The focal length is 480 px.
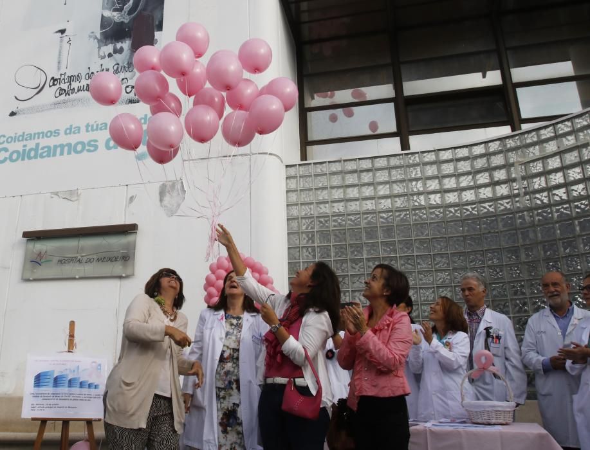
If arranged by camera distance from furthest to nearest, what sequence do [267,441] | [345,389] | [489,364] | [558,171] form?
[558,171] > [345,389] > [489,364] > [267,441]

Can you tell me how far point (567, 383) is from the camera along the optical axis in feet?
10.9

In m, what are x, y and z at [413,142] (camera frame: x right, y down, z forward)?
(1.54, -1.07, 6.23)

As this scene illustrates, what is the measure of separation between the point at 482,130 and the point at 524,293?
7.69 ft

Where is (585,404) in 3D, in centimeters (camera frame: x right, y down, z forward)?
(180, 112, 299)

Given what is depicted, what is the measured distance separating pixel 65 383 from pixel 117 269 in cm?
183

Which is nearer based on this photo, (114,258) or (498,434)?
(498,434)

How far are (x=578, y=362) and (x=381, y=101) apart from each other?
430cm

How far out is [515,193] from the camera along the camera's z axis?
504 centimetres

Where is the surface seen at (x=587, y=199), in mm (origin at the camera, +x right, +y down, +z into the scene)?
(2762, -240, 4535)

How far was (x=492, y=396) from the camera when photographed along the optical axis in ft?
11.4

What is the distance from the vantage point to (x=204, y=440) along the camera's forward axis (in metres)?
2.68

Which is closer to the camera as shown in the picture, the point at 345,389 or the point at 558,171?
the point at 345,389

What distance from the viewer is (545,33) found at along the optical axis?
6.39 meters

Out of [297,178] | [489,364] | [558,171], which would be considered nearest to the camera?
[489,364]

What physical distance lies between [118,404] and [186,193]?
323 cm

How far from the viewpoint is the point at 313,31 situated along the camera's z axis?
6879mm

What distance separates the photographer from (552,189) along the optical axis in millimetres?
4789

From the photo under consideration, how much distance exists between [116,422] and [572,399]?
2.95 meters

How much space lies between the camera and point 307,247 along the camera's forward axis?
17.8 ft

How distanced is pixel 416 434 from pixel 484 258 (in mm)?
2987

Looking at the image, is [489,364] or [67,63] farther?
[67,63]

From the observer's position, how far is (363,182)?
18.2 feet
